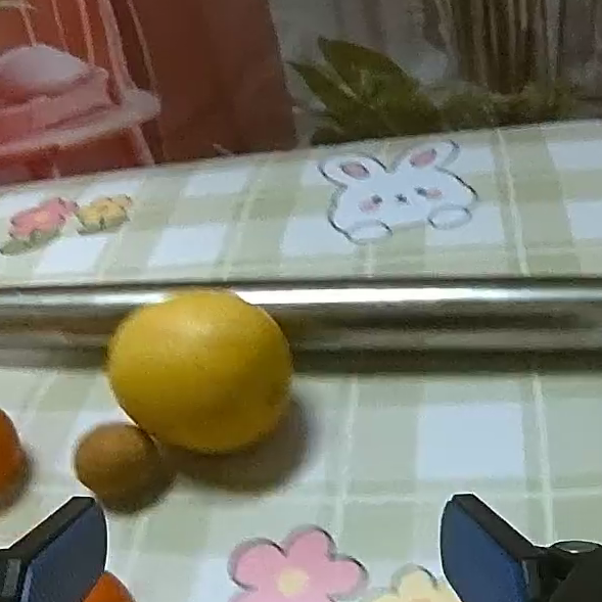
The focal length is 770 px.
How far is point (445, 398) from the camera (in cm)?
26.3
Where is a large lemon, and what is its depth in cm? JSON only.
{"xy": [197, 365], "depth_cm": 23.5}
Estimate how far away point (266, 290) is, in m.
0.283
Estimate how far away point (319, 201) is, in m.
0.376
